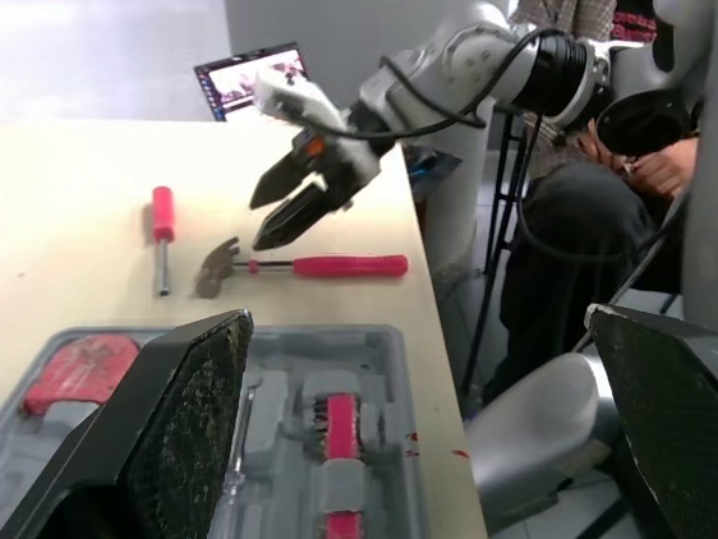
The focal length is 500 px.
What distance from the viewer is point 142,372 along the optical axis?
7.0 centimetres

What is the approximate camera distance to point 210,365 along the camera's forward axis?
8.0 cm

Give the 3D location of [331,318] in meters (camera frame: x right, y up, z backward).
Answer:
(-0.021, -0.038, -0.392)

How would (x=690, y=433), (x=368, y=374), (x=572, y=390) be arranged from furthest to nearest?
(x=572, y=390) → (x=368, y=374) → (x=690, y=433)

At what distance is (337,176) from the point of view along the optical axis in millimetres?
377

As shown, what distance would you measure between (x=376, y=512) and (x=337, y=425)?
53 mm

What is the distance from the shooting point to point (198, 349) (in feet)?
0.249

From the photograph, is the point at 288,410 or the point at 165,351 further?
the point at 288,410

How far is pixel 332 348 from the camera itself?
13.68 inches

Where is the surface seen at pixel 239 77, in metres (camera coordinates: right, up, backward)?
(-0.239, 0.386, -1.016)

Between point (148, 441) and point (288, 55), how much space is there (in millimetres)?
1148

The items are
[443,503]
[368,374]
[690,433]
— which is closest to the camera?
[690,433]

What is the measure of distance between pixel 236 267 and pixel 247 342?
35.7cm

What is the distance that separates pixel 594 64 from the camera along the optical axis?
1.127ft

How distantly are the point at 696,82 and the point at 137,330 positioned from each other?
0.409m

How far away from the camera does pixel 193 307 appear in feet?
1.319

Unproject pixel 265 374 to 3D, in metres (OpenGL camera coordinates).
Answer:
(-0.060, -0.068, -0.325)

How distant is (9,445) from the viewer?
0.288 metres

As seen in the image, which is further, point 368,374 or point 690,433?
point 368,374

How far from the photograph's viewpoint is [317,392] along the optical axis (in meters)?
0.310

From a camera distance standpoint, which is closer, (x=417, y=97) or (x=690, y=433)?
(x=690, y=433)

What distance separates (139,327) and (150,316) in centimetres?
3.9

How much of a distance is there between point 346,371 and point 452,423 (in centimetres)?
7.5
